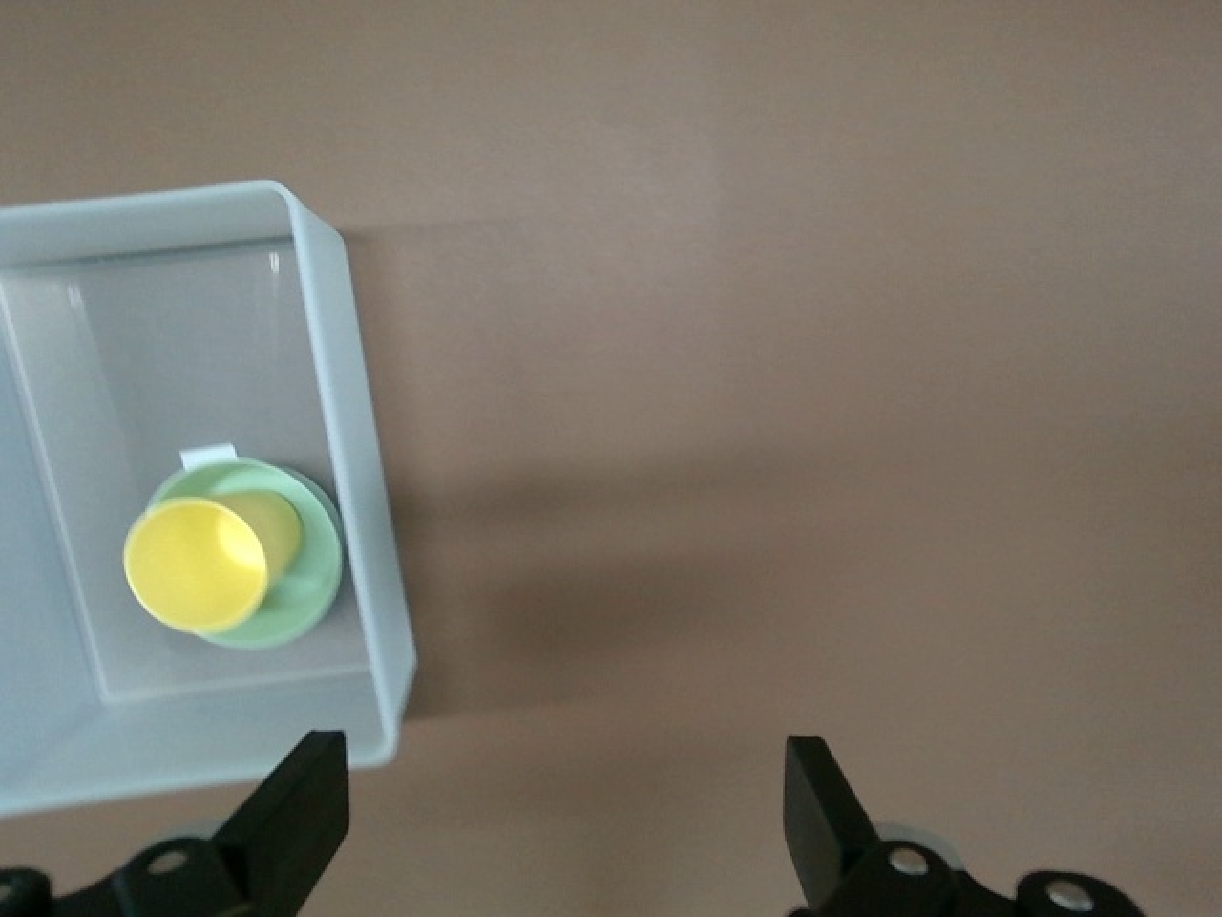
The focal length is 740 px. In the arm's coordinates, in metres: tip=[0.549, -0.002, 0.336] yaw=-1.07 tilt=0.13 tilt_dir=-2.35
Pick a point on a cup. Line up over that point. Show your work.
Cup: at (205, 558)
Where the gripper would land: (582, 454)
Offset right in the picture ≈ -0.223 m
Offset up in the picture ≈ -0.045 m
Picture right, in the arm's axes = (cos(yaw), sin(yaw)) = (cos(-1.07), sin(-1.07)) = (0.480, -0.877)
Picture up, in the arm's axes = (-sin(yaw), cos(yaw)) = (0.877, 0.480)
Move = offset right × picture right + offset up × picture up = -0.223 × (0.480, -0.877) + (-0.045) × (0.877, 0.480) = (-0.147, 0.174) m
Target = tip + move = (0.549, -0.002) + (-0.147, 0.174) = (0.402, 0.172) m
Length of the move = √((-0.147)² + 0.174²) = 0.228 m
Lined up before moving (within 0.02 m)? 0.228 ≥ 0.02, so no
